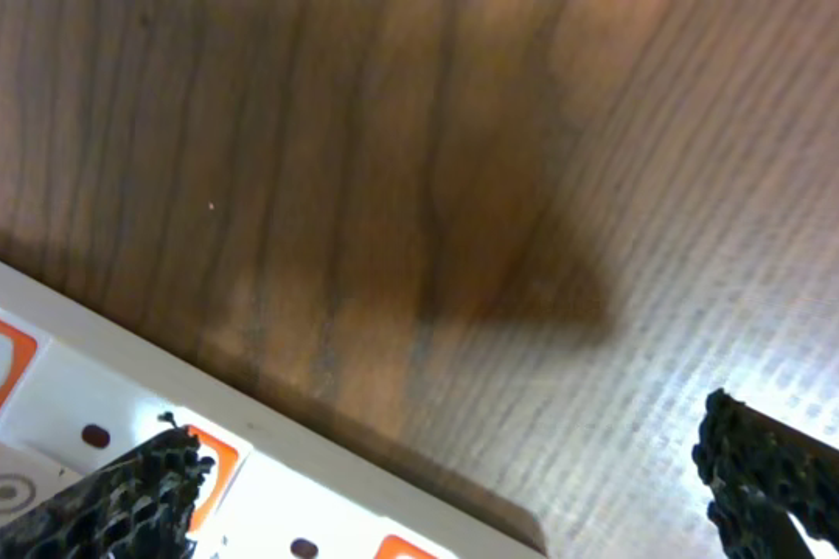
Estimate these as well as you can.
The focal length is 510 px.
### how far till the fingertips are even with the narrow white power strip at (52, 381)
23 mm

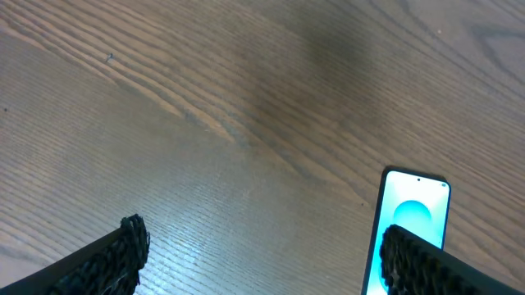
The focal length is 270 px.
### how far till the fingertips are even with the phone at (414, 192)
164 mm

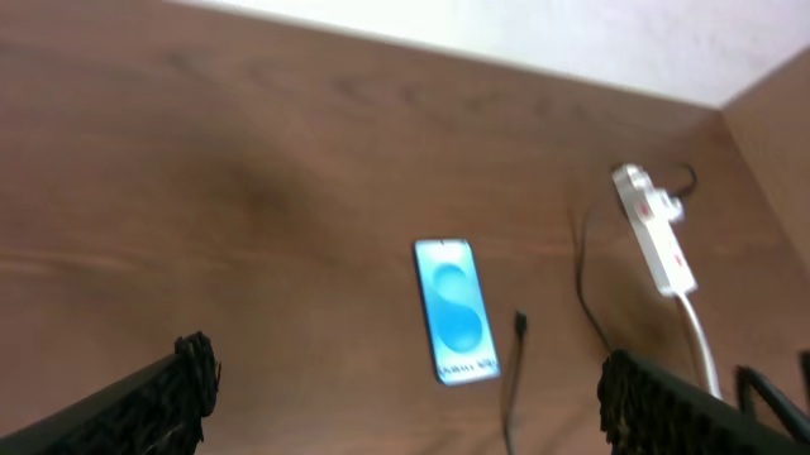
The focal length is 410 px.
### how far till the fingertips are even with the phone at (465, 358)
265 mm

